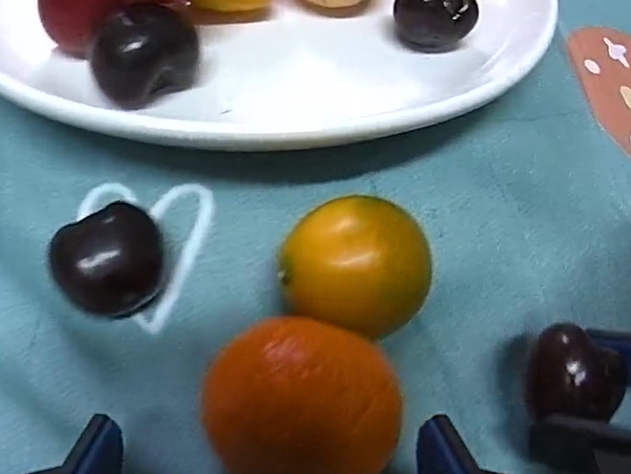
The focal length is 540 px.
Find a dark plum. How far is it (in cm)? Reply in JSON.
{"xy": [107, 258], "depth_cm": 13.6}
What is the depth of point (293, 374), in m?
0.110
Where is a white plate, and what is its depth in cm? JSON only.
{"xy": [488, 74], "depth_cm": 15.7}
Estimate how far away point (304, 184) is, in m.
0.165
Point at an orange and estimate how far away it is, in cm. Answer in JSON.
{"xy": [300, 405], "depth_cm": 10.8}
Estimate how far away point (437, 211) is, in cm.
16.6
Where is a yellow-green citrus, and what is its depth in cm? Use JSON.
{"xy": [355, 267], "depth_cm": 12.6}
